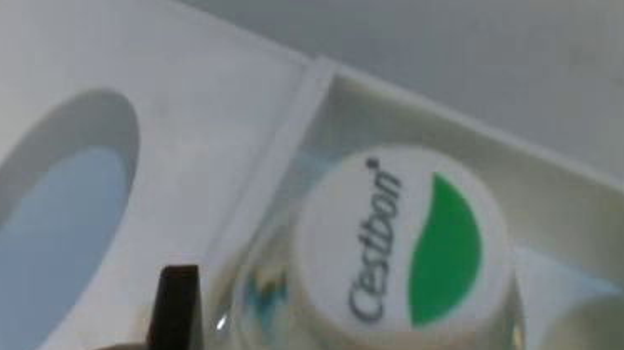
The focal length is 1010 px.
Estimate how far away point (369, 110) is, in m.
0.28
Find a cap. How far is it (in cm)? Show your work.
Pixel: (399, 244)
Endpoints: (292, 252), (511, 252)
Apparent size = 511 - 292 = 219 px
True size: about 3.2 cm
Distance = focal length * true size / apparent size = 1010 * 3.2 / 219 = 14.8 cm
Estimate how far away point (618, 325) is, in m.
0.32
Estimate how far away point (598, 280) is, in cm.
32.7
